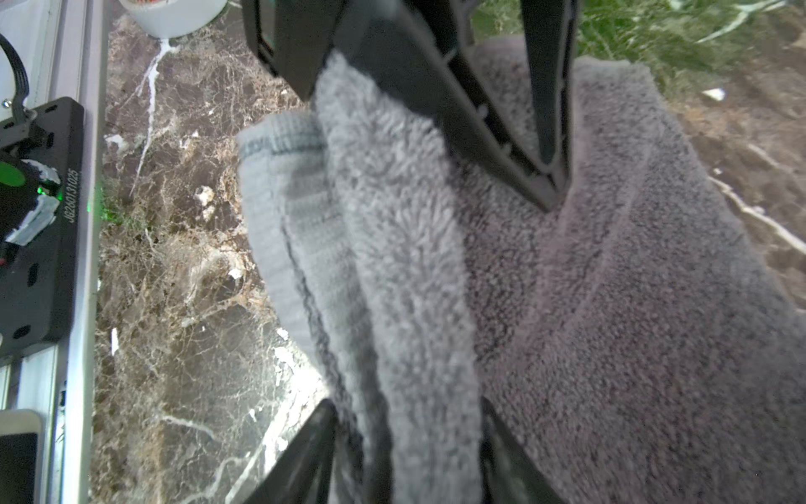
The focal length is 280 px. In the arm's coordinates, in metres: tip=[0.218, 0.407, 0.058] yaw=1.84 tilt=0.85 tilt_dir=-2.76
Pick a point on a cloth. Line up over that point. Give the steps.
Cloth: at (636, 338)
Going straight down, the gripper lands at: (410, 399)
Error right in the image ≈ 0.099 m
Error up in the image ≈ 0.025 m
Image right, in the arm's axes = (cos(yaw), sin(yaw)) = (cos(1.84), sin(1.84)) = (-0.266, 0.964)
Image up, in the arm's axes = (-sin(yaw), cos(yaw)) = (-0.964, -0.266)
Move = error right · image right + error up · image up = 0.099 · (-0.266, 0.964) + 0.025 · (-0.964, -0.266) = (-0.050, 0.089) m
Goal = tip + move = (0.218, 0.407) + (-0.050, 0.089) = (0.168, 0.496) m
Distance to move = √((-0.050)² + 0.089²) = 0.102 m
Lined up already (within 0.02 m)? 0.102 ≥ 0.02, so no
